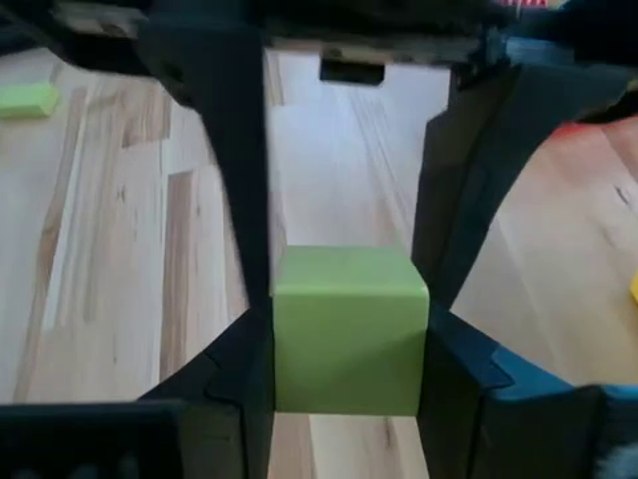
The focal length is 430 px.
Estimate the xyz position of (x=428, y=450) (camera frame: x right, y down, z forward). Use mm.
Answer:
(21, 40, 83)

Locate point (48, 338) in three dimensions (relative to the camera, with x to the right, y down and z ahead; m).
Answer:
(-0.180, 0.066, 0.274)

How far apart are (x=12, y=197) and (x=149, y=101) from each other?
140mm

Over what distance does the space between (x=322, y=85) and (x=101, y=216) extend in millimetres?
204

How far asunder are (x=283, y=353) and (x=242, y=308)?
0.611ft

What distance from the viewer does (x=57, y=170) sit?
350mm

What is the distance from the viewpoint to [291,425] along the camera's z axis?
0.232 metres

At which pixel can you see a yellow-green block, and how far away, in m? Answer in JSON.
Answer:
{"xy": [347, 347], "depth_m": 0.087}

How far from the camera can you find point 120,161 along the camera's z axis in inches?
13.58

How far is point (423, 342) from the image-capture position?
8.5 centimetres

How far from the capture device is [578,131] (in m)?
0.302

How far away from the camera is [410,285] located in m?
0.088

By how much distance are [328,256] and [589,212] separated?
23.4cm

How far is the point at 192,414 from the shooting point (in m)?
0.044

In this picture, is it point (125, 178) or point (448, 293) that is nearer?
point (448, 293)

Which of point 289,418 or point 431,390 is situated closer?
point 431,390

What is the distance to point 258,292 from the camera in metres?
0.110

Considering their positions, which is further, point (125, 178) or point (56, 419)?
point (125, 178)
